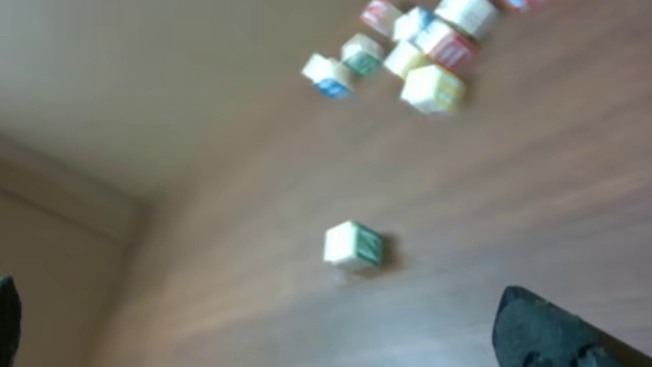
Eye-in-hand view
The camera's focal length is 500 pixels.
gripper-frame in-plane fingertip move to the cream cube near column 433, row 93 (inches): right by 5.6, then down by 2.8
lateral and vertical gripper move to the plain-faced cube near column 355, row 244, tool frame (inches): right by 3.0, then down by 7.0
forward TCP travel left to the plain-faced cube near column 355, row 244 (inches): 9.9
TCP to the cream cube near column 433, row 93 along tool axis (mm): 312
